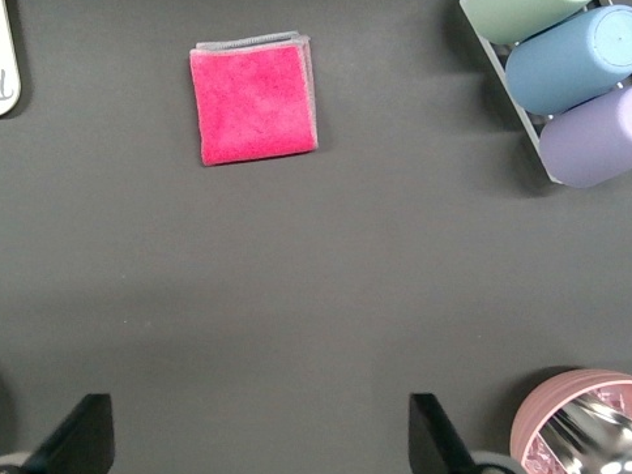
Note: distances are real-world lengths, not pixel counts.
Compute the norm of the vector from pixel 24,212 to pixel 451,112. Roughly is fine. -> 0.48 meters
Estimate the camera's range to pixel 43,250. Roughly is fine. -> 0.54 meters
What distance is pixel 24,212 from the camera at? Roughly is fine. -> 0.53 meters
